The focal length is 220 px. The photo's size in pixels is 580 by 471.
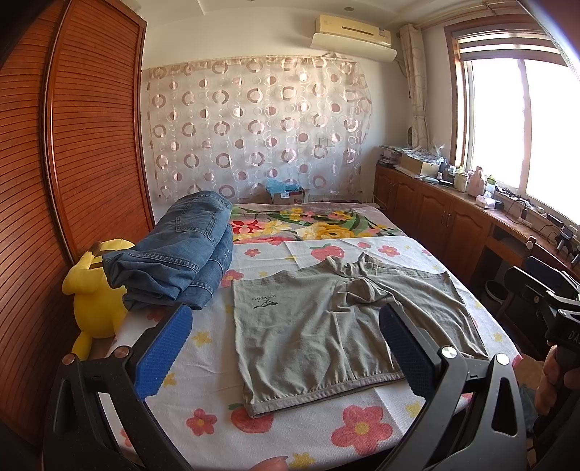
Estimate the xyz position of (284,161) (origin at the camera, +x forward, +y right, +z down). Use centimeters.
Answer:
(213.1, 0.4, -82.8)

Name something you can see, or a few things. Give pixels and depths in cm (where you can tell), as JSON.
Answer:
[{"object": "yellow plush toy", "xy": [94, 294], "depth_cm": 42.0}, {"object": "wooden wardrobe", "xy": [73, 163]}]

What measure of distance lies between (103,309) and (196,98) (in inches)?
80.09

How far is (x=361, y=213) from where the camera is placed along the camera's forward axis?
59.89 inches

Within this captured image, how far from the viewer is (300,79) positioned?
173.0 cm

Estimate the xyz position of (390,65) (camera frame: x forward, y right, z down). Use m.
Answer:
(1.663, 1.168, -1.969)

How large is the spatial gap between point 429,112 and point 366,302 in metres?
2.336

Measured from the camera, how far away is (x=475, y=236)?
3.491ft

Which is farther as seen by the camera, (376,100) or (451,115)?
(376,100)

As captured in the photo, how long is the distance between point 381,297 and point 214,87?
220.4cm

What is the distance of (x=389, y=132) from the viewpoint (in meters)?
2.063

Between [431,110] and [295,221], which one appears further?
[431,110]

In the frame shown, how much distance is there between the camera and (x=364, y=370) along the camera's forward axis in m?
0.241

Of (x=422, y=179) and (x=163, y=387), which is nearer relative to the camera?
(x=163, y=387)

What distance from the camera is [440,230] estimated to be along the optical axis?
4.631 ft

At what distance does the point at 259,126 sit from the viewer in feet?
6.327

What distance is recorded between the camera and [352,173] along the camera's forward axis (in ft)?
7.363

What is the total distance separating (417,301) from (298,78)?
2188 mm
